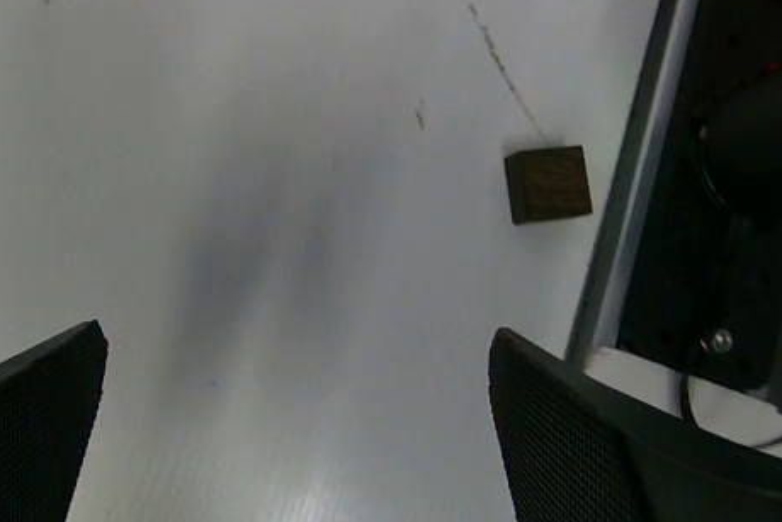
What's the actual width across the dark brown block at (x=546, y=177)? Report lengths in cm. about 3.2 cm
What's the camera depth reading for the dark brown block at (x=546, y=177)? Report lengths in cm. about 27.6 cm
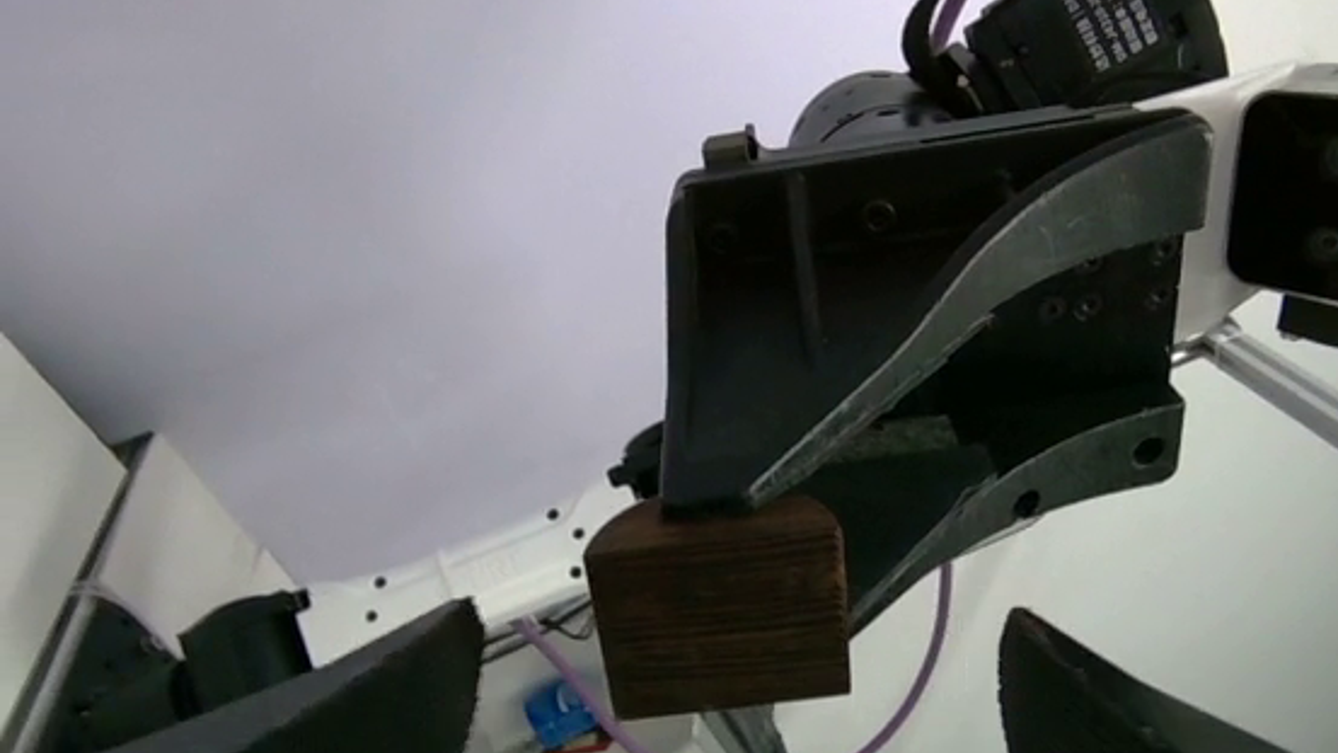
What's the actual width across the dark brown wood block at (x=722, y=613)? Report lengths in cm. about 3.4 cm
What's the camera depth reading for the dark brown wood block at (x=722, y=613)? Report lengths in cm. about 12.9 cm
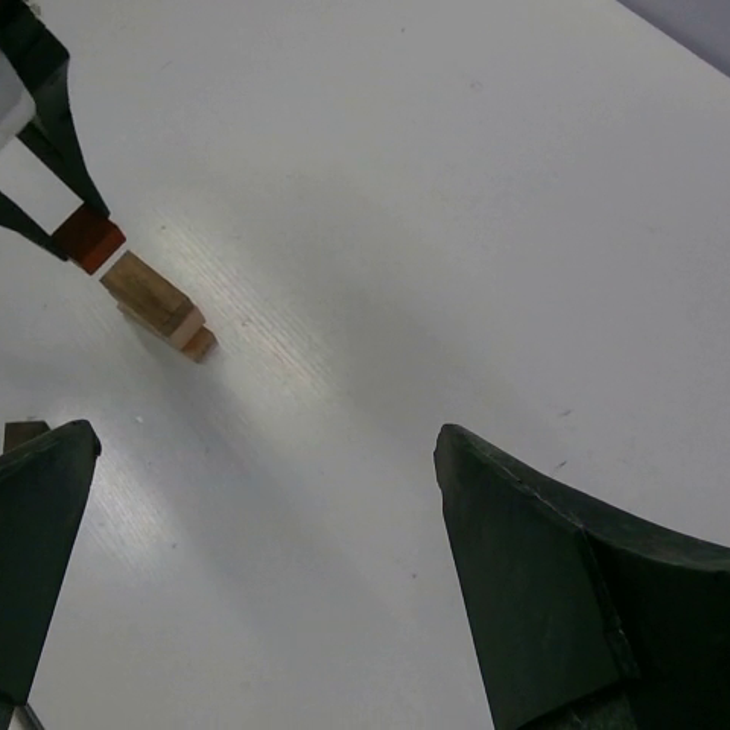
What's the actual width across the block at (x=87, y=236)? Report lengths in cm. about 2.9 cm
What's the camera depth reading for the block at (x=87, y=236)? Report lengths in cm. about 32.0 cm
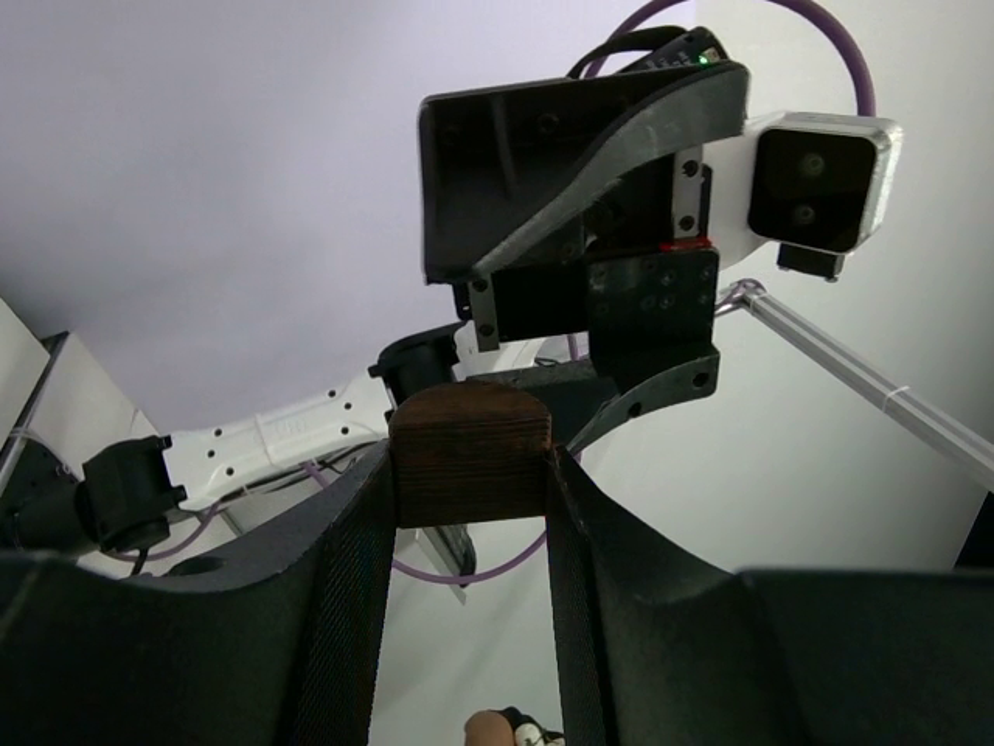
What's the camera depth reading for the dark brown wood block at (x=471, y=443)? Report lengths in cm. about 13.1 cm
